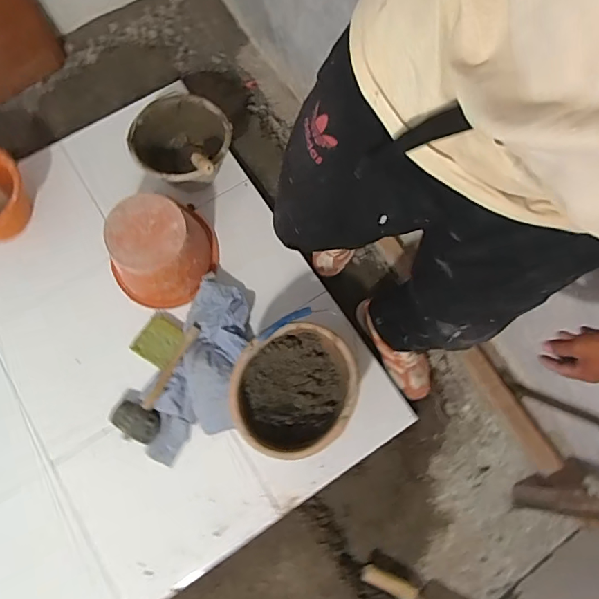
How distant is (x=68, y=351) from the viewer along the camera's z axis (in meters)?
1.265

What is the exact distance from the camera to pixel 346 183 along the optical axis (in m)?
0.595

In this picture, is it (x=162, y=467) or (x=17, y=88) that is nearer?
(x=162, y=467)

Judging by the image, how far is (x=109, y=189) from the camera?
143.7 cm

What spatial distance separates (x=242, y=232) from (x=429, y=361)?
628 millimetres

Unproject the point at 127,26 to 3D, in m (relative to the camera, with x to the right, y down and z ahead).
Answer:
(-0.584, -0.926, 1.598)

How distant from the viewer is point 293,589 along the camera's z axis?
107.1 centimetres

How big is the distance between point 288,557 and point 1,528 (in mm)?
679

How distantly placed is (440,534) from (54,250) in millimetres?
1295

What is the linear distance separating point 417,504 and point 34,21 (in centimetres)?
180.9

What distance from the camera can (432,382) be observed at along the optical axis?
1261 millimetres

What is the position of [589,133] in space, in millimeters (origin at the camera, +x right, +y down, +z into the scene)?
(133, -76, 216)

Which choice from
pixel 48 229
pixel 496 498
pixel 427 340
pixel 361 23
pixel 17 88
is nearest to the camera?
pixel 361 23

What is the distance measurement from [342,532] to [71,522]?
2.128ft

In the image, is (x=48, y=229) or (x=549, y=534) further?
(x=48, y=229)

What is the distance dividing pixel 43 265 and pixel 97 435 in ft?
1.673

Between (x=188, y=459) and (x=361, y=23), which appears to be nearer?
(x=361, y=23)

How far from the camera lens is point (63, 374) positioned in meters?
1.243

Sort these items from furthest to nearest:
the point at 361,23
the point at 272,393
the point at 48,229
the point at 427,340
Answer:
the point at 48,229 > the point at 272,393 > the point at 427,340 > the point at 361,23

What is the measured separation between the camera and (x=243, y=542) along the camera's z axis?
43.48 inches

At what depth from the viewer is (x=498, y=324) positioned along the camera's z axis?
73.4 cm

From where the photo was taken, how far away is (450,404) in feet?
4.094

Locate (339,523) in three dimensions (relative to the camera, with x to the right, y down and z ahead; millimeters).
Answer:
(97, 549, 1152)
